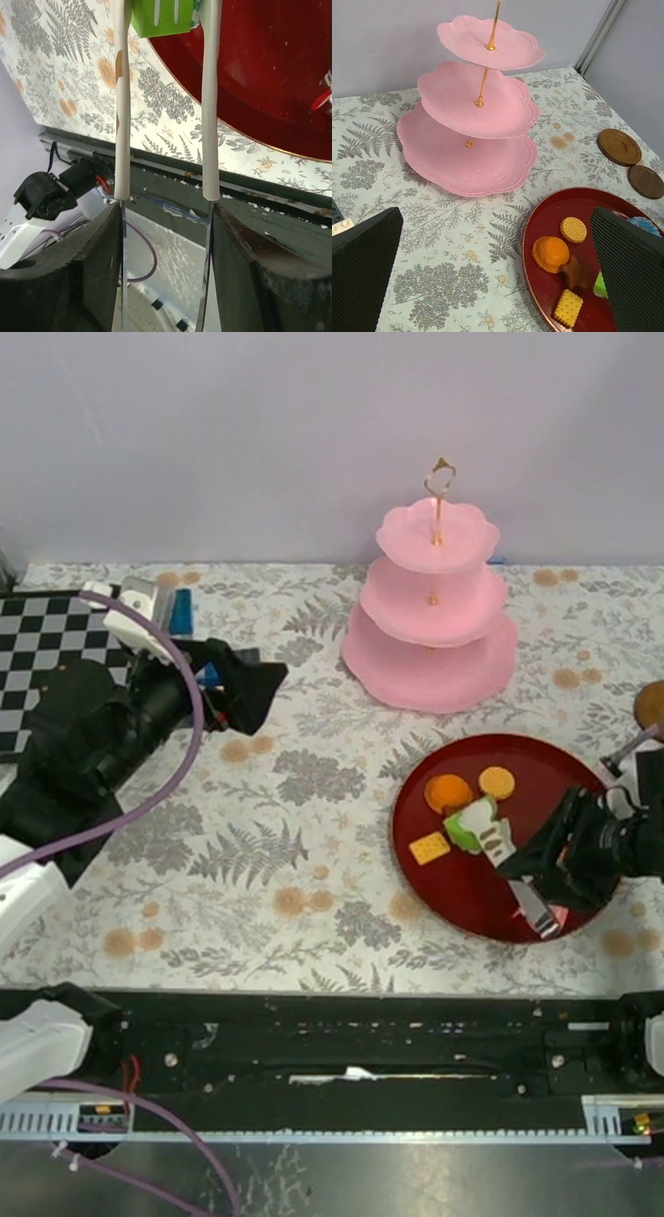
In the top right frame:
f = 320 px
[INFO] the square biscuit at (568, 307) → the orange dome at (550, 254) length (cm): 8
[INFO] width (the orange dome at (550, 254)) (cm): 6
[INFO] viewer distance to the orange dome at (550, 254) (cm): 49
